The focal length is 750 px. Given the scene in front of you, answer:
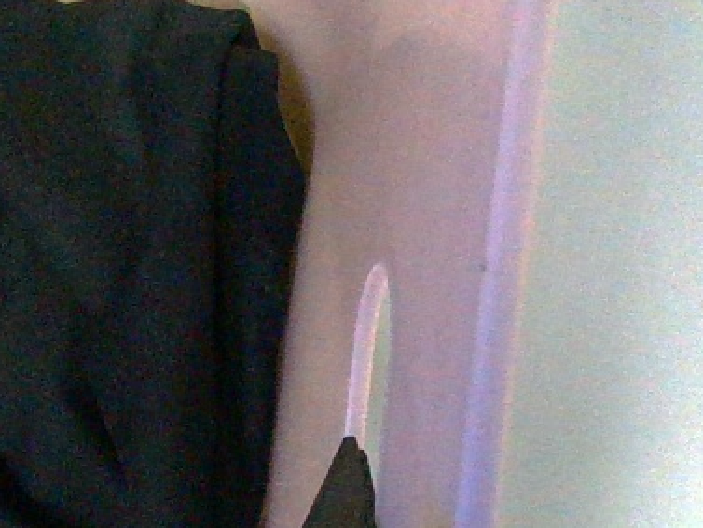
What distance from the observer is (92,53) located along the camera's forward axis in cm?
19.4

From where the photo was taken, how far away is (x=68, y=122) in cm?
19.0

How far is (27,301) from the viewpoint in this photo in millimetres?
194

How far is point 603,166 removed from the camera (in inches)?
12.85

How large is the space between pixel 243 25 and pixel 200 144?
35 mm

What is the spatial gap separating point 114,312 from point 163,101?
0.056 metres

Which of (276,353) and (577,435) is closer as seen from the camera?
(276,353)

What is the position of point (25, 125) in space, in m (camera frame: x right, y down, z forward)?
(-0.085, -0.036, 0.189)

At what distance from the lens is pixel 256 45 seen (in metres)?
0.200

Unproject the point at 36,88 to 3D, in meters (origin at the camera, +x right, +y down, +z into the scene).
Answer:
(-0.083, -0.046, 0.192)

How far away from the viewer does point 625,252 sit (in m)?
0.325

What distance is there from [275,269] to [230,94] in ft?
0.154

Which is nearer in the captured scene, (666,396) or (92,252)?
(92,252)

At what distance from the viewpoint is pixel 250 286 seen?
0.618ft

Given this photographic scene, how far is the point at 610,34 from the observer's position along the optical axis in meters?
0.331

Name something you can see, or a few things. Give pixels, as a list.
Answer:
- slot handle (366, 347)
- wall (496, 208)

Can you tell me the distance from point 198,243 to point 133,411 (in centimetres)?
4.6

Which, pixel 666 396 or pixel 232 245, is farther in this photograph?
pixel 666 396
